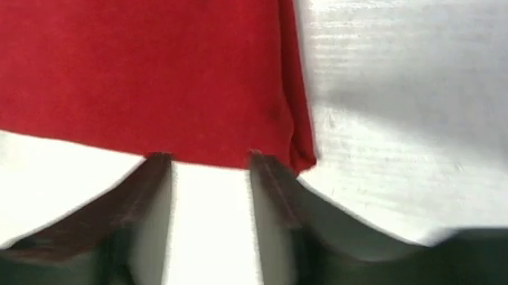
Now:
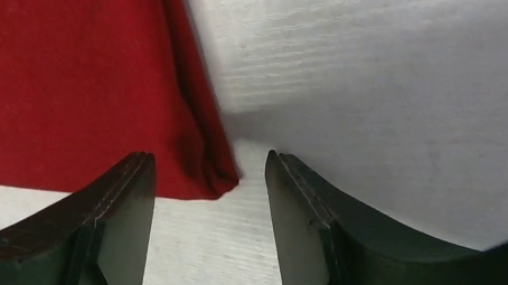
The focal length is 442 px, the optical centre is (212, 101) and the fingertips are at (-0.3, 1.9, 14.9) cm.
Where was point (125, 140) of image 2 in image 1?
[218, 117]
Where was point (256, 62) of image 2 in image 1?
[354, 60]
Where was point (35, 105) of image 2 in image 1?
[130, 77]
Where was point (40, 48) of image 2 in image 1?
[142, 25]
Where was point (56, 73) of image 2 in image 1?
[154, 48]
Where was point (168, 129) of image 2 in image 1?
[264, 113]
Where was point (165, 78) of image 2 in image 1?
[265, 66]
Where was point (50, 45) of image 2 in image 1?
[153, 23]
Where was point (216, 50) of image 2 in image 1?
[315, 45]
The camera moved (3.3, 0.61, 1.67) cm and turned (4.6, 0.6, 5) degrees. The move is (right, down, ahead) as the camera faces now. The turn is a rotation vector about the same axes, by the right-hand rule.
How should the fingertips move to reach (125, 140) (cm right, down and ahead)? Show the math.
Match in image 1: (218, 117)
Lens distortion: small
Corrected for the turn = (218, 117) rotated by (-4.6, -0.6, -5) degrees = (216, 152)
Disparity in x = 216 − 125 = 91 px
Pixels from centre = 216 − 212 = 4 px
Depth = (focal length × move right − pixels from centre × move ahead) / disparity = (442 × 3.3 − 4 × 1.67) / 91 = (1458.6 − 6.68) / 91 = 1451.92 / 91 = 16.0 cm
Right of the camera = (x − centre x) × depth / focal length = (125 − 212) × 16.0 / 442 = -3.1 cm
Down from the camera = (y − centre y) × depth / focal length = (140 − 101) × 16.0 / 442 = 1.4 cm
From the fingertips = (right, down, depth) − fingertips = (-3.1, 1.4, 16.0) − (-0.3, 1.9, 14.9) = (-2.8, -0.5, 1.1) cm
Between the fingers? maybe
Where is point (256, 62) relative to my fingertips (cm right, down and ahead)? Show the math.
Match in image 1: (354, 60)
Lens distortion: small
Corrected for the turn = (354, 60) rotated by (-4.6, -0.6, -5) degrees = (346, 84)
Disparity in x = 346 − 256 = 90 px
Pixels from centre = 346 − 212 = 134 px
Depth = (focal length × move right − pixels from centre × move ahead) / disparity = (442 × 3.3 − 134 × 1.67) / 90 = (1458.6 − 223.78) / 90 = 1234.82 / 90 = 13.7 cm
Right of the camera = (x − centre x) × depth / focal length = (256 − 212) × 13.7 / 442 = 1.4 cm
Down from the camera = (y − centre y) × depth / focal length = (62 − 101) × 13.7 / 442 = -1.2 cm
From the fingertips = (right, down, depth) − fingertips = (1.4, -1.2, 13.7) − (-0.3, 1.9, 14.9) = (1.7, -3.1, -1.2) cm
Between the fingers? no
